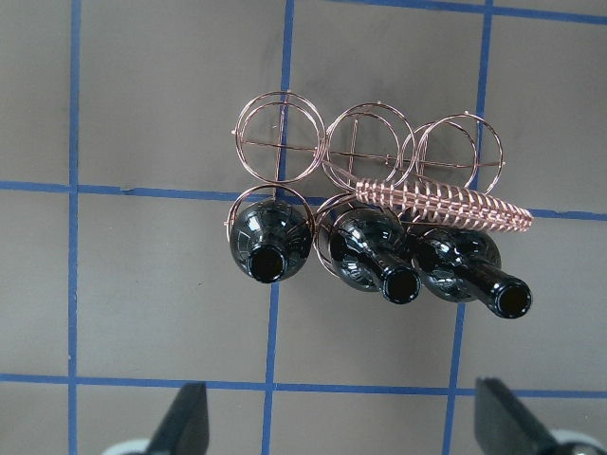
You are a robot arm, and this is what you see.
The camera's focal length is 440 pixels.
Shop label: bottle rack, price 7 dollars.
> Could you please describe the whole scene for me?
A rack with round loops and a coiled handle sits on a tiled surface, seen from above. Three dark, glossy bottles rest in its lower loops, while the upper loops look empty. The tips of a gripper are visible along the bottom edge of the view.
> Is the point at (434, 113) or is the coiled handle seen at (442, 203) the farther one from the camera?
The point at (434, 113).
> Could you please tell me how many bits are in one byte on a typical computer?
Eight bits
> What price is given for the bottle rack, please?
7 dollars
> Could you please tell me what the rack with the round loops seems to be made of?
Metal wire
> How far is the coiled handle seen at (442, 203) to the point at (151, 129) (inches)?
15.6 inches.
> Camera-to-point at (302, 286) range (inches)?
21.5 inches.
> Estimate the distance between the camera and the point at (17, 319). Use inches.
20.9 inches.
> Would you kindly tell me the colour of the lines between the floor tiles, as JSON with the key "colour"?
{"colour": "blue"}
